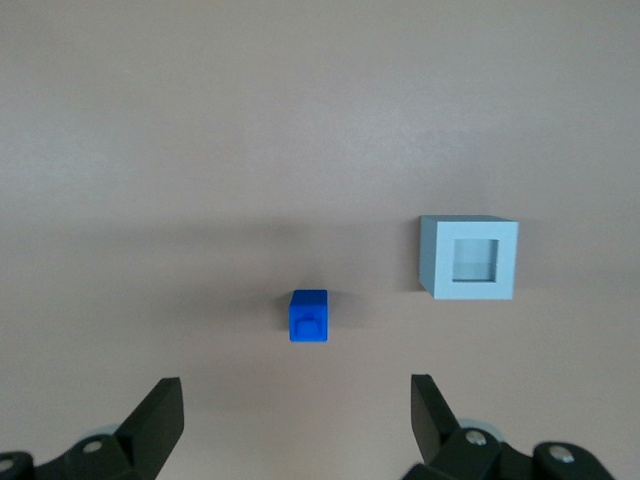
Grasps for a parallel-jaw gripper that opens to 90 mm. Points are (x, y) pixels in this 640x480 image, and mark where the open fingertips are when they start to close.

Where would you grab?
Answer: [[283, 317], [335, 317]]

